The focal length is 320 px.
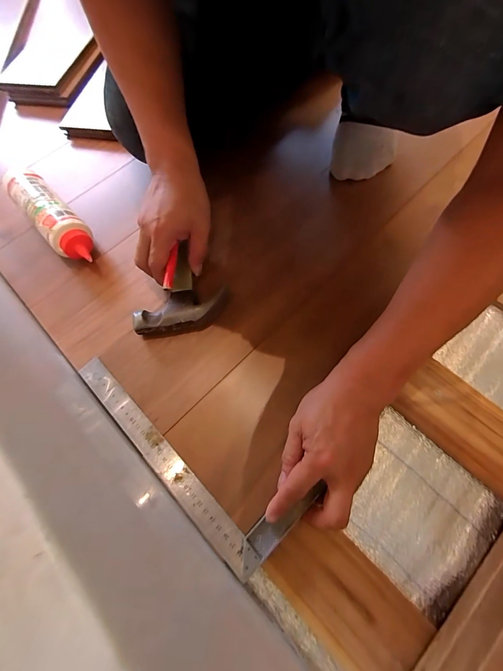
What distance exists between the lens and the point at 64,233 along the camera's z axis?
1.433 feet

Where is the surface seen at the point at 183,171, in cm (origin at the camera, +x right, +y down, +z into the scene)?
(-8.1, -19.4, 37.7)

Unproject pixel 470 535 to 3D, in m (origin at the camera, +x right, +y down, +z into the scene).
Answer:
(0.222, 0.203, 0.323)

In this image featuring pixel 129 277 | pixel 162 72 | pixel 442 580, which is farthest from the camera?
pixel 129 277

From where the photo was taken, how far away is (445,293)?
28.2cm

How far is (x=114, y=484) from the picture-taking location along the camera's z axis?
13.67 inches

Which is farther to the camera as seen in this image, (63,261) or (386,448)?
(63,261)

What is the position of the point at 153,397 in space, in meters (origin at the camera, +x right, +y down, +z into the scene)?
(-0.116, 0.074, 0.379)

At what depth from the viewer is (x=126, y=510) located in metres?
0.33

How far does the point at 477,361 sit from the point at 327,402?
8.83 inches

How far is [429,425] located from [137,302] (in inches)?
15.66

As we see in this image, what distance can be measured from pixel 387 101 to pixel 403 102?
0.01m

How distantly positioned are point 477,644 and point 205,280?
1.449 feet

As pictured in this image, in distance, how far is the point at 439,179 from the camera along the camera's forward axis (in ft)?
1.64

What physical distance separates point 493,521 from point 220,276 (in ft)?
1.36

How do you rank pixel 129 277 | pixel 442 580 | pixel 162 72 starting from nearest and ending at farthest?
pixel 442 580, pixel 162 72, pixel 129 277

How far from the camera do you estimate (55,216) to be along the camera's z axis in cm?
44.6

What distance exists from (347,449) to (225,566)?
16.6cm

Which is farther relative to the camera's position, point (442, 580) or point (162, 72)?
point (162, 72)

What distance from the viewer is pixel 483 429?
355mm

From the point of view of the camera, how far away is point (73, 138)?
601 millimetres

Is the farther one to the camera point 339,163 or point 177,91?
point 339,163

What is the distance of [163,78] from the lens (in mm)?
357
